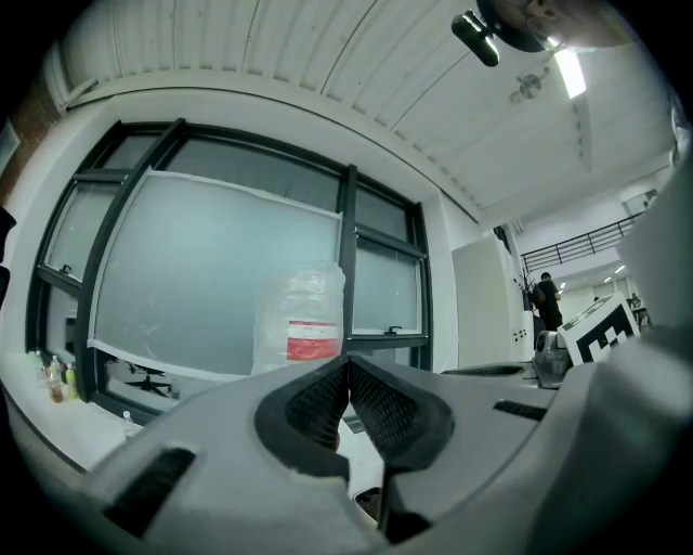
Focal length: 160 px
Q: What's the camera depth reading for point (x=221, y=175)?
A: Approx. 0.91 m.
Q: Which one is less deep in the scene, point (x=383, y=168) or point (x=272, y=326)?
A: Point (x=272, y=326).
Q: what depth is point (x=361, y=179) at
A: Approx. 1.45 m.
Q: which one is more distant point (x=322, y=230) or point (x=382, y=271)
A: Point (x=382, y=271).
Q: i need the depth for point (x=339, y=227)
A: Approx. 1.21 m.
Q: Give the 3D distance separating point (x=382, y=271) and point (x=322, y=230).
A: Approx. 0.59 m.
